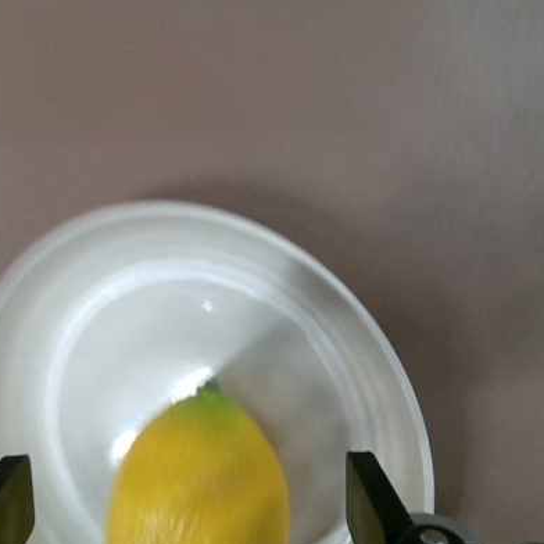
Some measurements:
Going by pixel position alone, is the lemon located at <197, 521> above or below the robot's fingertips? below
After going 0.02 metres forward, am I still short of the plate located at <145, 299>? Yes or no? yes
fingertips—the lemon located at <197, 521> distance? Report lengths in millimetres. 18 millimetres
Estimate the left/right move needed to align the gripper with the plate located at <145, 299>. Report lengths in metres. left 0.021 metres
